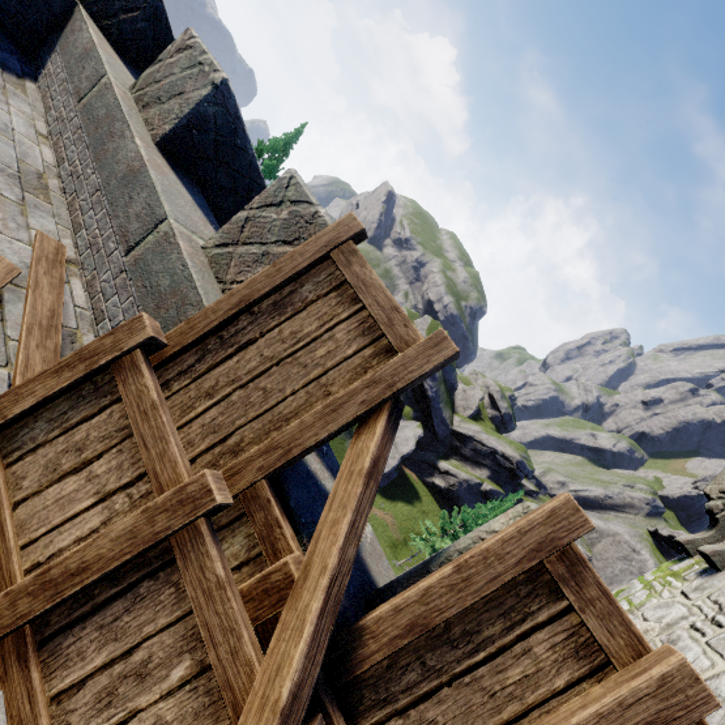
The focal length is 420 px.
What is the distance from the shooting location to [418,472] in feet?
193

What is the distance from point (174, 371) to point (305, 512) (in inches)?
45.2

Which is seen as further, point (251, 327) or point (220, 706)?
point (251, 327)

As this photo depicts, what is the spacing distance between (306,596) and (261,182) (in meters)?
4.95

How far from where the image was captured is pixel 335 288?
8.07 ft

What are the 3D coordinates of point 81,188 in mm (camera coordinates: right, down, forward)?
(-2863, -1773, 4020)

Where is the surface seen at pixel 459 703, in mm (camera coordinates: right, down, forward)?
(387, 1385, 1802)

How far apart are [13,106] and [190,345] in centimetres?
446

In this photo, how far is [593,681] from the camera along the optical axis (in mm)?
1744

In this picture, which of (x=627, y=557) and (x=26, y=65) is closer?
(x=26, y=65)

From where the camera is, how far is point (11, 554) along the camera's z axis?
1848mm

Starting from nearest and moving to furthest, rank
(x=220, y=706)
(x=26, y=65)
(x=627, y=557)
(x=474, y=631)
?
(x=220, y=706) < (x=474, y=631) < (x=26, y=65) < (x=627, y=557)

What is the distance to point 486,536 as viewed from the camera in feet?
7.12

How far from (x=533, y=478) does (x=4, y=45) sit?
70.1 meters

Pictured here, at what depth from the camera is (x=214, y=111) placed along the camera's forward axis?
4273 mm

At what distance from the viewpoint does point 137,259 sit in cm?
334

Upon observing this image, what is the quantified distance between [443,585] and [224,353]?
1.67 metres

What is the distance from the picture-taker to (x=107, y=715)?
1.63 metres

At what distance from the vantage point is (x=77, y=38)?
16.5 ft

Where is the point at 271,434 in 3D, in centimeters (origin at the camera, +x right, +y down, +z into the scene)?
(-50, 39, 227)

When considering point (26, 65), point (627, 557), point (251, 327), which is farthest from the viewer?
point (627, 557)

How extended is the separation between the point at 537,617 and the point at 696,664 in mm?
2650
